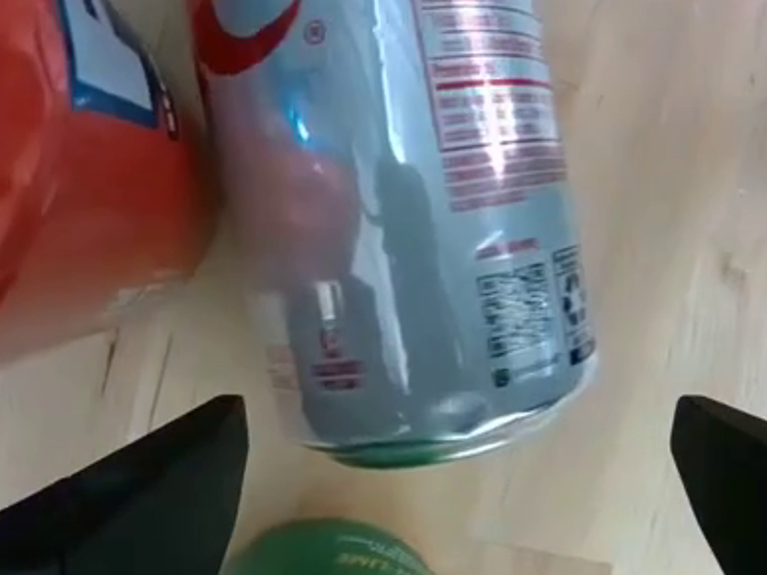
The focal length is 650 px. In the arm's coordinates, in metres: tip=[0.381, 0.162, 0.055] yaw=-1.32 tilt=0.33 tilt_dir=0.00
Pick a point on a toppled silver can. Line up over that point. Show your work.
Toppled silver can: pixel (421, 189)
Spot straight below the gripper: (479, 430)
Error right in the picture: about -0.011 m
Error up in the picture: about 0.038 m
Picture right, in the arm's axes = (cos(yaw), sin(yaw)) = (cos(-1.32), sin(-1.32)) = (0.248, -0.969)
Picture up, in the arm's axes = (-sin(yaw), cos(yaw)) = (0.969, 0.248)
Move = error right * picture right + error up * picture up = -0.011 * (0.248, -0.969) + 0.038 * (0.969, 0.248) = (0.034, 0.020) m
Goal = tip + move = (0.381, 0.162) + (0.034, 0.020) = (0.415, 0.182) m
Distance to move = sqrt(0.034^2 + 0.020^2) = 0.039 m
Lined up already (within 0.02 m)? 0.039 >= 0.02, so no
